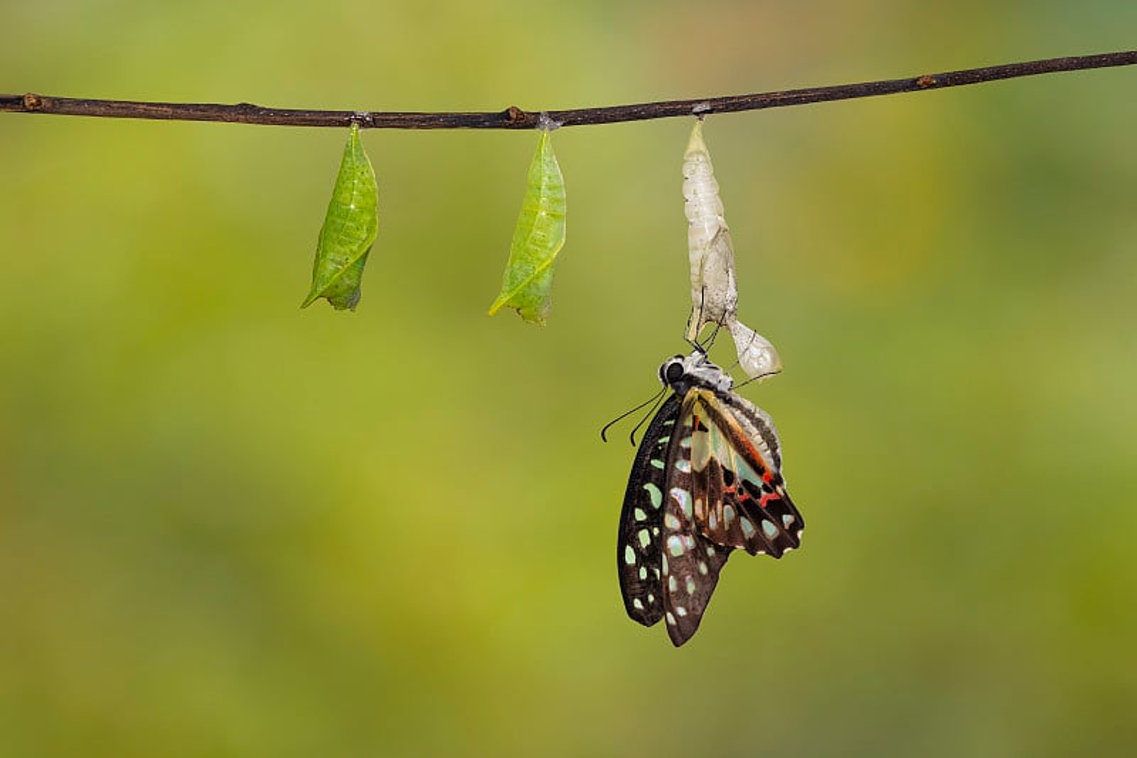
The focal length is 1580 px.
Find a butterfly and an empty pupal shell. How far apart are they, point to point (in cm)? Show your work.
Butterfly: at (699, 497), depth ≈ 23.9 cm
Empty pupal shell: at (707, 241), depth ≈ 22.1 cm
Gap in the image plane ≈ 3.7 cm
Depth gap = 23.9 − 22.1 = 1.8 cm
Total distance = √(gap in the image plane² + depth gap²) = √(3.7² + 1.8²) = 4.1 cm
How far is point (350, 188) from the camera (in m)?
0.209
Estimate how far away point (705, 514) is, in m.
0.238
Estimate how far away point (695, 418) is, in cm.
24.0
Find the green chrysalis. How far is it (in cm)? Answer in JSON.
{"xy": [536, 238], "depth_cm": 21.3}
